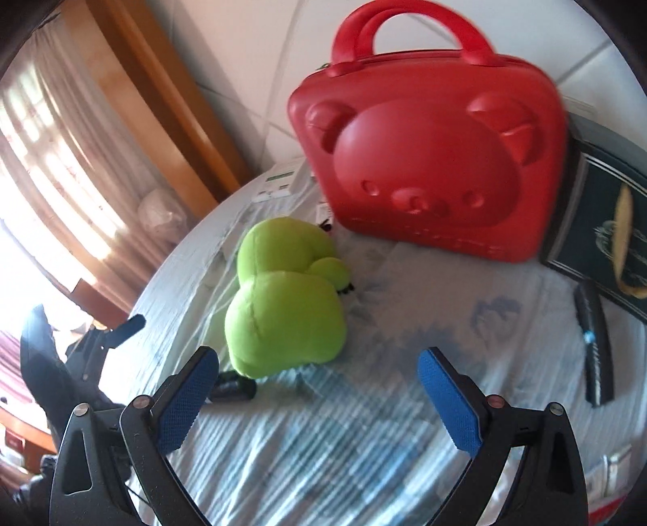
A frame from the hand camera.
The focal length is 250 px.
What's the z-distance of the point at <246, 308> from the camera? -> 22.9 centimeters.
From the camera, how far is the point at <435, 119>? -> 15.2 centimeters.
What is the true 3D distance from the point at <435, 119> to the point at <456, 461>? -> 29.7 centimeters.
